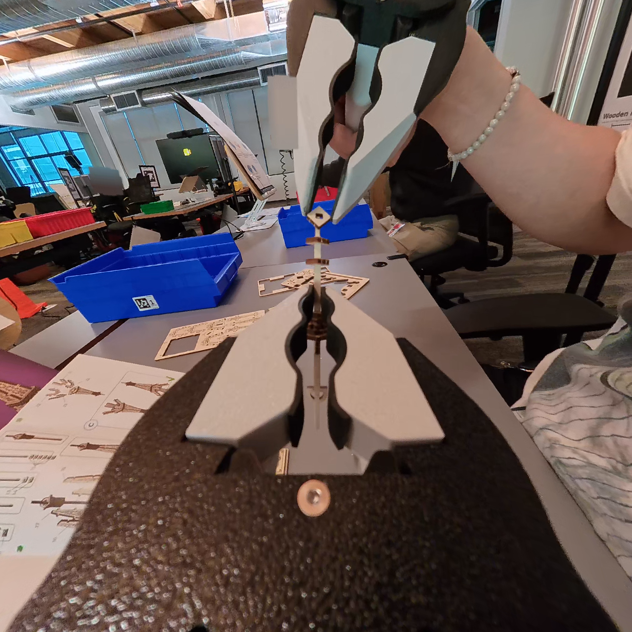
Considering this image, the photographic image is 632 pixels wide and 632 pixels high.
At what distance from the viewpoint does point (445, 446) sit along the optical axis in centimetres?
6.3

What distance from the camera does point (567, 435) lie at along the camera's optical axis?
0.193m

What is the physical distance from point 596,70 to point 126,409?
14.392 feet

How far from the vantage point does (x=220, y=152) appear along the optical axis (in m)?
2.053

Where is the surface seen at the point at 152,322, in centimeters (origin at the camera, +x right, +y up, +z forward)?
(-31.0, -1.2, 50.3)

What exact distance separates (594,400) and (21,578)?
0.410 meters

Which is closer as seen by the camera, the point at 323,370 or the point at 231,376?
the point at 231,376

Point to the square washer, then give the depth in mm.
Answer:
[318, 219], 135 mm

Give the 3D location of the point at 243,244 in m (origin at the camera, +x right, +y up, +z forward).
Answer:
(-0.266, 0.264, 0.977)

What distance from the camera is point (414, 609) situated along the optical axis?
0.038m

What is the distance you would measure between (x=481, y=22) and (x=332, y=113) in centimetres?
591.8

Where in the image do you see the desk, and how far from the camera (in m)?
(393,307), 0.434 m

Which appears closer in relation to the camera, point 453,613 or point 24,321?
point 453,613

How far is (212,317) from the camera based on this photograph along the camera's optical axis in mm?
488

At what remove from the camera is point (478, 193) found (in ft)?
3.308

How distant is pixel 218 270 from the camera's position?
0.676 meters

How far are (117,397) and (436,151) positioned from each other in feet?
4.088

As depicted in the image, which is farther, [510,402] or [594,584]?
[510,402]

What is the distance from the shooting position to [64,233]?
1.611 meters
